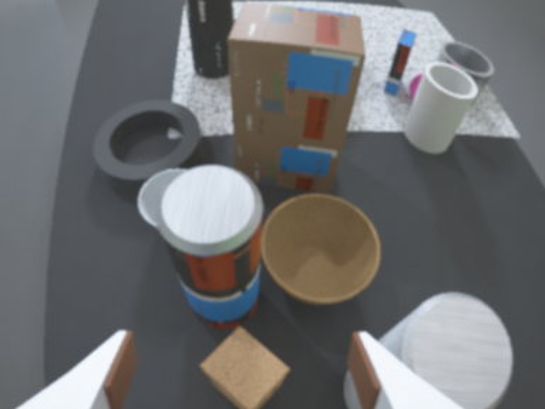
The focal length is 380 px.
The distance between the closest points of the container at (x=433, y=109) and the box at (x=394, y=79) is 38 mm.
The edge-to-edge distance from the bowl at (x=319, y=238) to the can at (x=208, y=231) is 6 mm.
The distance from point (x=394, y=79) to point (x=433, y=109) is 93 mm.
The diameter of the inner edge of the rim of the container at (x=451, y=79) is 49 mm.
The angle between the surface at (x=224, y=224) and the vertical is 90°.
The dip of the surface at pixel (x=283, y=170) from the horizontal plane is 90°.
